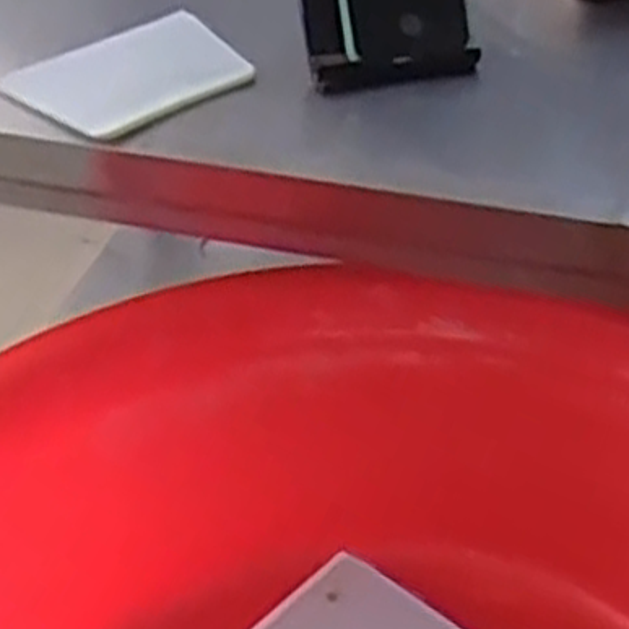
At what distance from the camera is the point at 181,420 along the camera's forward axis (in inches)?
28.74

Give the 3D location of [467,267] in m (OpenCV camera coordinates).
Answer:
(0.083, -0.026, 0.615)

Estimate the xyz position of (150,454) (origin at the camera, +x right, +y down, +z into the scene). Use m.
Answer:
(-0.104, 0.089, 0.728)

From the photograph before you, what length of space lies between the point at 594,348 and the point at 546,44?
0.217 metres

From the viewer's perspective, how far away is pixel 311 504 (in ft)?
2.495

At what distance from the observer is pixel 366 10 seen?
658 mm

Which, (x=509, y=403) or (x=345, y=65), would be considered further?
(x=509, y=403)

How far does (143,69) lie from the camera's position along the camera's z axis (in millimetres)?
669

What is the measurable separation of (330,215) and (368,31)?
0.125 m

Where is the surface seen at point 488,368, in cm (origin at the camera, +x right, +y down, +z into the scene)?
(11.1, 3.4, 72.5)

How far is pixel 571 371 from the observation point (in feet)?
2.322

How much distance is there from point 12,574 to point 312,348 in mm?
227

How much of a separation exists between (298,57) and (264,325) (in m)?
0.168

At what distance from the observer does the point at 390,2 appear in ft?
2.173

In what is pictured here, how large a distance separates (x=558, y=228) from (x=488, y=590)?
296 millimetres

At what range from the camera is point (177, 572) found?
0.739m

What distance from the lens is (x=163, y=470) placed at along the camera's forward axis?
73.2 cm

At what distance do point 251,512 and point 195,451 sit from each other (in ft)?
0.190

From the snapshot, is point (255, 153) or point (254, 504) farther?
point (254, 504)

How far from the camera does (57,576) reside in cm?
70.3
